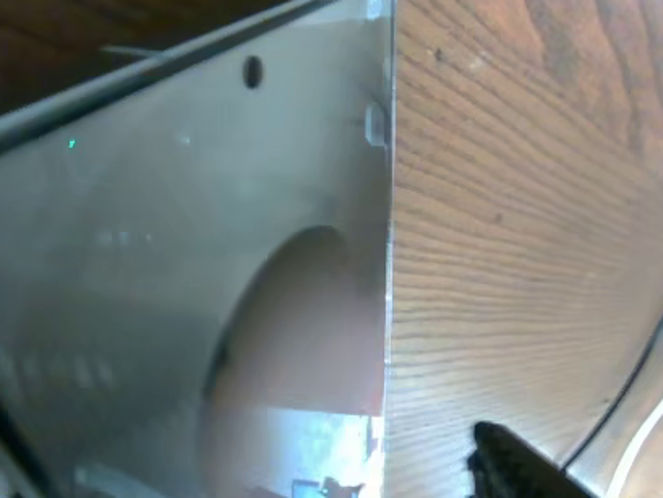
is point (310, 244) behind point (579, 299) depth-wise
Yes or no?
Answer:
No
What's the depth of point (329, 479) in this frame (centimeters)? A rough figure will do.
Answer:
13
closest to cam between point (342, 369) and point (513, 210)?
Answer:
point (342, 369)
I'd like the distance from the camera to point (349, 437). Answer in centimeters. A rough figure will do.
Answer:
13
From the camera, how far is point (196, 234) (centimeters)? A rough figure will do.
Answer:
7
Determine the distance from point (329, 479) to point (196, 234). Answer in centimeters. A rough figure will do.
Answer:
8
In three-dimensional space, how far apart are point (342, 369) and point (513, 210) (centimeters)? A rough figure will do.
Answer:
8
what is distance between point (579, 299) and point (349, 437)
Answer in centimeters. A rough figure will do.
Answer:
17
